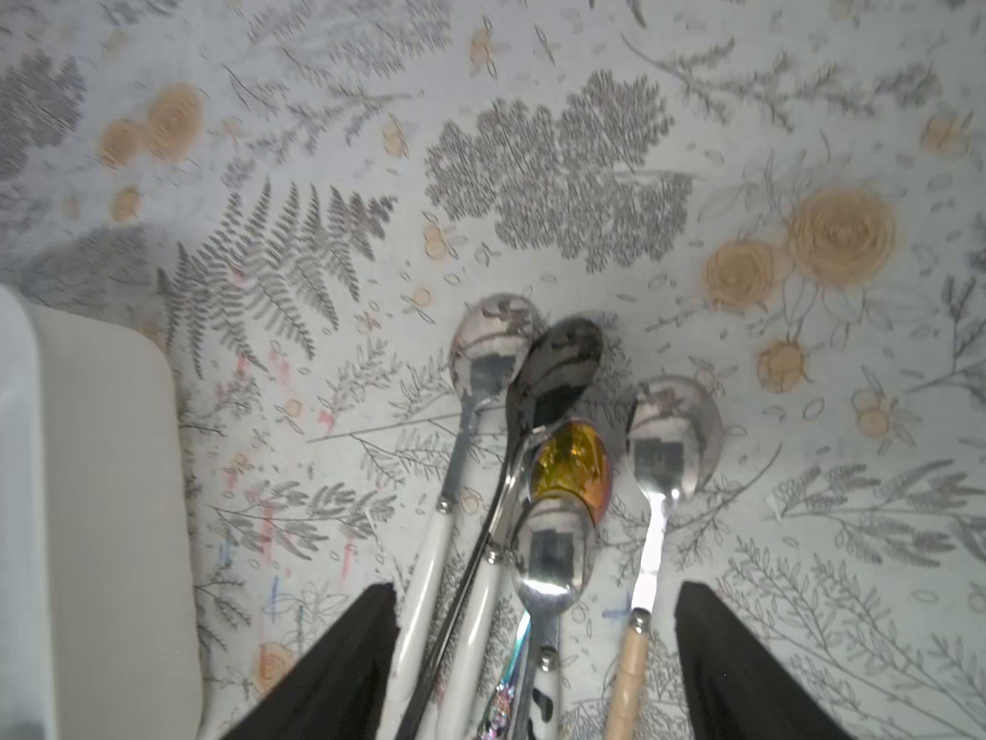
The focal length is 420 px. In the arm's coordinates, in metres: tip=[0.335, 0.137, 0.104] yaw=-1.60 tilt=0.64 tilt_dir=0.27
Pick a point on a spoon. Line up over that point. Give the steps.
Spoon: pixel (675, 468)
Going straight down, the gripper lands at: (578, 531)
Error right in the picture ~ 0.038 m
Error up in the picture ~ 0.024 m
Picture right, in the arm's axes = (cos(yaw), sin(yaw)) = (cos(-1.60), sin(-1.60)) = (-0.029, -1.000)
Picture up, in the arm's axes = (-sin(yaw), cos(yaw)) = (1.000, -0.029)
Move = error right * picture right + error up * picture up = 0.038 * (-0.029, -1.000) + 0.024 * (1.000, -0.029) = (0.023, -0.039) m
Goal = tip + move = (0.335, 0.137) + (0.023, -0.039) = (0.358, 0.098) m
Distance to move = sqrt(0.023**2 + (-0.039)**2) = 0.045 m
Lined up to begin with (within 0.02 m)? 0.045 >= 0.02, so no
